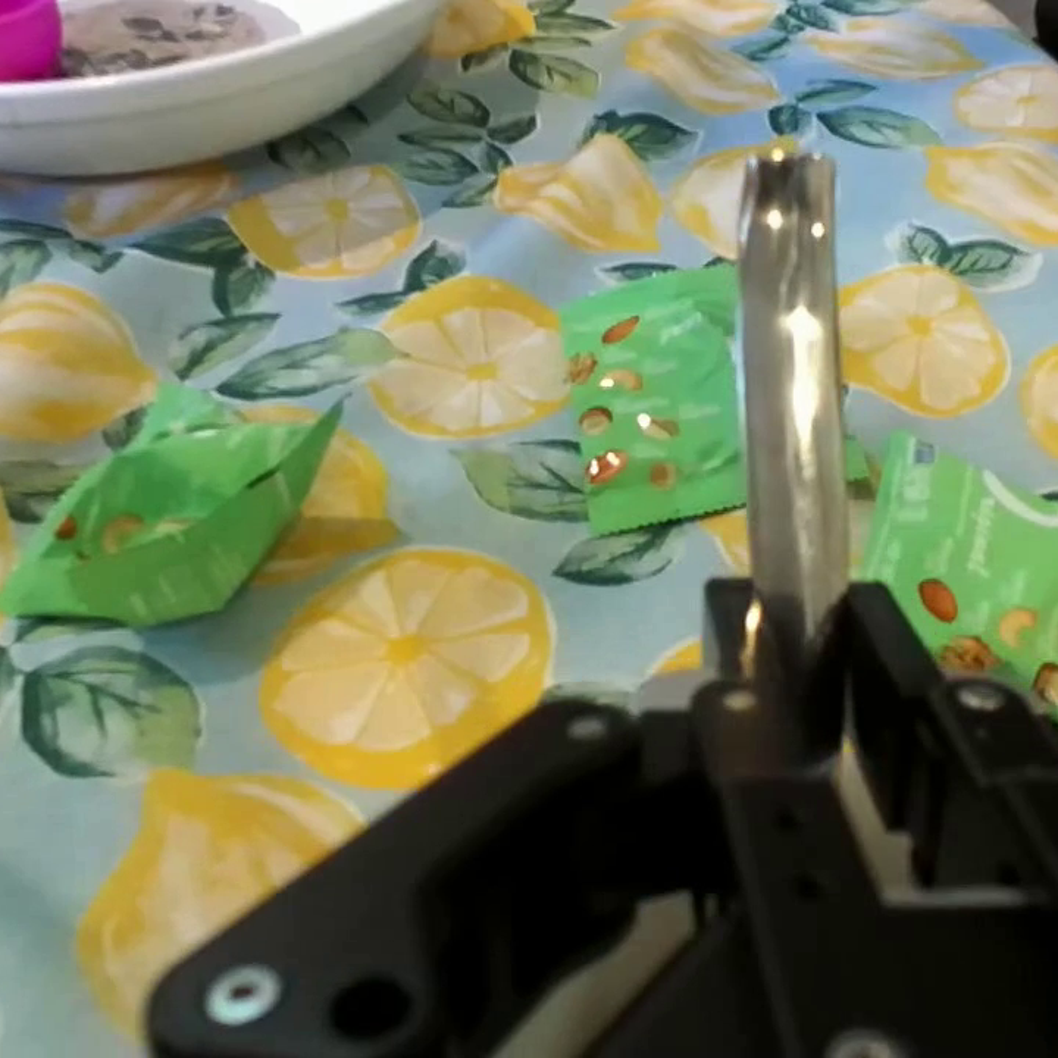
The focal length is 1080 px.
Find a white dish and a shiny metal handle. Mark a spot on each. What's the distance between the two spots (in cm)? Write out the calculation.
White dish: pixel (288, 60), depth ≈ 39.0 cm
Shiny metal handle: pixel (785, 266), depth ≈ 15.9 cm
Gap across the image ≈ 19.3 cm
Depth gap = 39.0 - 15.9 = 23.1 cm
Straight-line distance = sqrt(gap across the image^2 + depth gap^2) = sqrt(19.3^2 + 23.1^2) = 30.1 cm
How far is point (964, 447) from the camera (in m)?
0.354
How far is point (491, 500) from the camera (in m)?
0.335
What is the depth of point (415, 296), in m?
0.389
